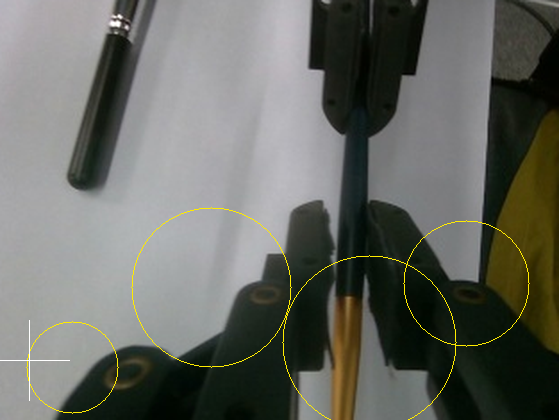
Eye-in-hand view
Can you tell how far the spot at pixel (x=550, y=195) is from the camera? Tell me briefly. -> Around 0.252 m.
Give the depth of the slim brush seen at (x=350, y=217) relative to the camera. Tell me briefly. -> Depth: 0.101 m.
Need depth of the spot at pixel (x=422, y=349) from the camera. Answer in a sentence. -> The spot at pixel (x=422, y=349) sits about 0.074 m away.
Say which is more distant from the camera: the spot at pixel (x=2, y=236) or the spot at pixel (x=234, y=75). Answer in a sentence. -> I think the spot at pixel (x=234, y=75).
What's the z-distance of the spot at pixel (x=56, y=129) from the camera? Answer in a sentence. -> The depth is 0.183 m.
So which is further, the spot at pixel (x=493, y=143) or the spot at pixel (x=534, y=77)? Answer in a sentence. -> The spot at pixel (x=534, y=77), it's more distant.
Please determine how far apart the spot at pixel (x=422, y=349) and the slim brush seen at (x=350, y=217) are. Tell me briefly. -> Looks like 0.038 m.
